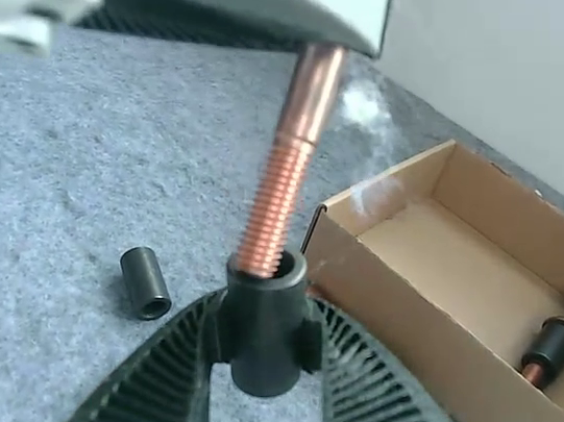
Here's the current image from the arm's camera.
From where this photo was taken, how far away is the spot at [541, 57] (cm)?
=> Roughly 41.3 centimetres
How far does the spot at [216, 228] lie from the point of view of this shot (cm)?
=> Roughly 29.1 centimetres
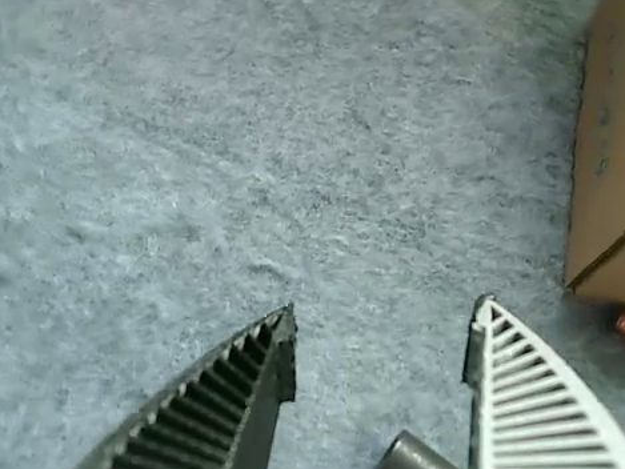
From where this photo was taken, how far away is the spot at [573, 288] (cm)?
=> Roughly 20.4 centimetres
How far does the spot at [580, 432] lie from the point of view of this shot (cm)?
=> Roughly 9.3 centimetres
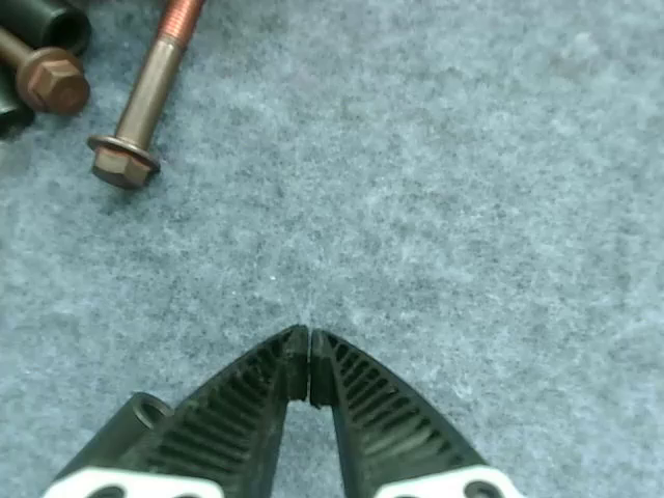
From where this photo was taken, how far away is the bolt located at [146, 104] (cm)?
=> Roughly 14.0 centimetres
How far does the spot at [408, 247] lie from the point of view of this shot (cm)?
=> Roughly 14.1 centimetres
